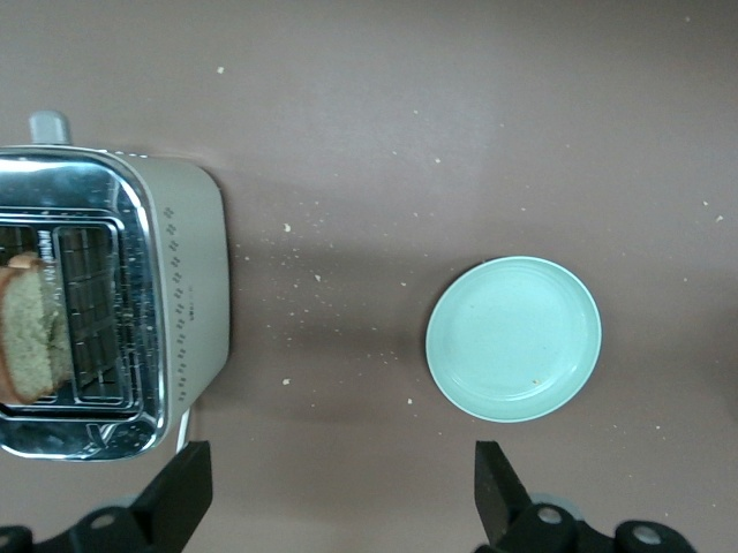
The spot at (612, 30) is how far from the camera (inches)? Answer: It's 18.1 inches away.
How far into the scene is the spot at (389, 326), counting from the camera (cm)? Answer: Roughly 52.6 centimeters from the viewpoint.
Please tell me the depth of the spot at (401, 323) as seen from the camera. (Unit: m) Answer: I'd estimate 0.526 meters.
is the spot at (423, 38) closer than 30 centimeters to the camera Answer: No.
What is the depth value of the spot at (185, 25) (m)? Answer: 0.457 meters or so.
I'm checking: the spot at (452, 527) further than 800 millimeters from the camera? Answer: No.
